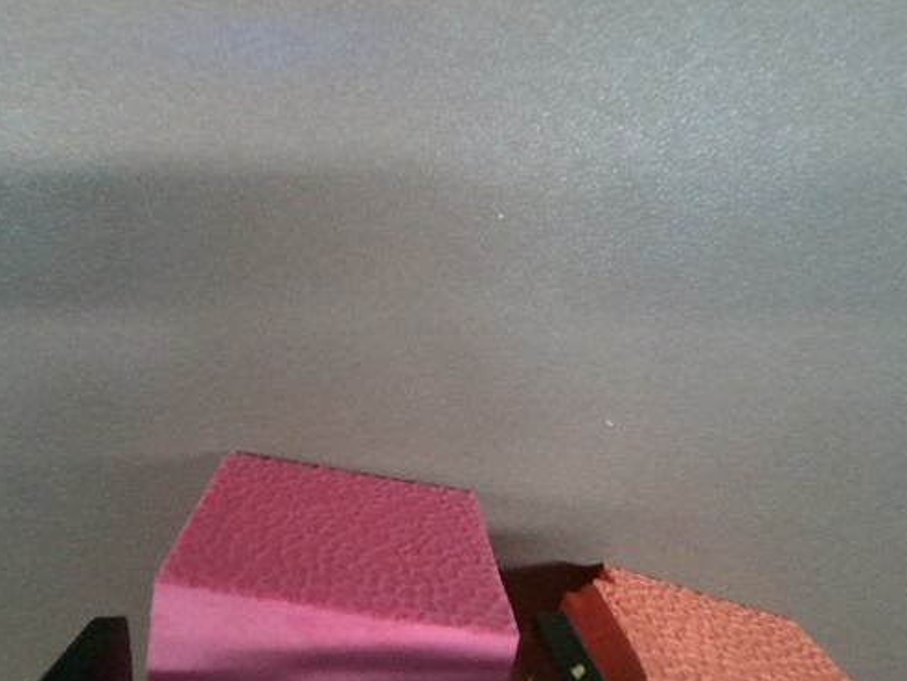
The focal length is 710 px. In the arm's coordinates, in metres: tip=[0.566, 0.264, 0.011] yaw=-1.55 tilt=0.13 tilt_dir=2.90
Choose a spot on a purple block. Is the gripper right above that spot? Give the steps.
Purple block: pixel (335, 635)
Spot straight below the gripper: (332, 626)
Offset right in the picture ≈ 0.006 m
Offset up in the picture ≈ 0.028 m
Picture right, in the arm's axes = (cos(yaw), sin(yaw)) = (cos(-1.55), sin(-1.55)) = (0.021, -1.000)
Picture up, in the arm's axes = (-sin(yaw), cos(yaw)) = (1.000, 0.021)
Move = offset right * picture right + offset up * picture up = 0.006 * (0.021, -1.000) + 0.028 * (1.000, 0.021) = (0.028, -0.005) m
Target = tip + move = (0.566, 0.264) + (0.028, -0.005) = (0.594, 0.259) m
Distance to move = sqrt(0.028^2 + (-0.005)^2) = 0.028 m
Lined up (within 0.02 m)? 0.028 >= 0.02, so no
